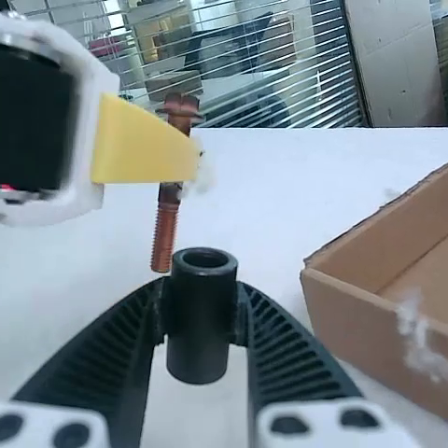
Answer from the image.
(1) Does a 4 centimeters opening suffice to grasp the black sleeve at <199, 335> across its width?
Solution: Yes.
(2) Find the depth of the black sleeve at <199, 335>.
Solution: 0.116 meters.
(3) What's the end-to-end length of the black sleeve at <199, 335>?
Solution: 0.039 meters.
